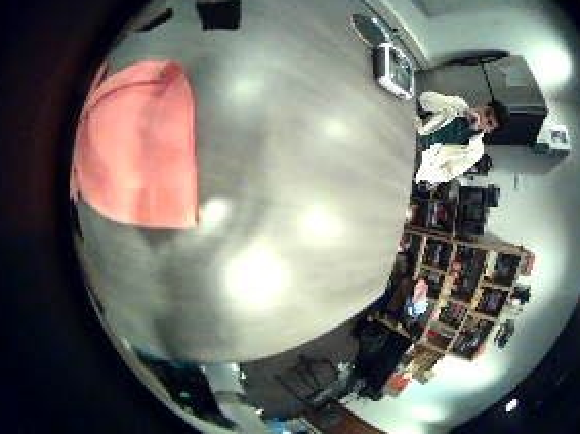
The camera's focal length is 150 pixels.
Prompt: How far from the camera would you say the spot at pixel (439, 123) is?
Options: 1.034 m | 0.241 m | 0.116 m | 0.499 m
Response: 0.499 m

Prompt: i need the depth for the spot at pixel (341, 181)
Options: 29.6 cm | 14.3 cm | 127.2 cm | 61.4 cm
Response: 29.6 cm

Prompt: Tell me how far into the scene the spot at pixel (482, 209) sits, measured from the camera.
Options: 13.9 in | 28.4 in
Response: 28.4 in

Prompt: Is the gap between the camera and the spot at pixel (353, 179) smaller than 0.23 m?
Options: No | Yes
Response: No

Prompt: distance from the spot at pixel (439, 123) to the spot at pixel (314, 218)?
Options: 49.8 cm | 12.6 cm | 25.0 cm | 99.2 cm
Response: 99.2 cm

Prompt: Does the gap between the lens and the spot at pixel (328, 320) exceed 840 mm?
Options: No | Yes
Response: No

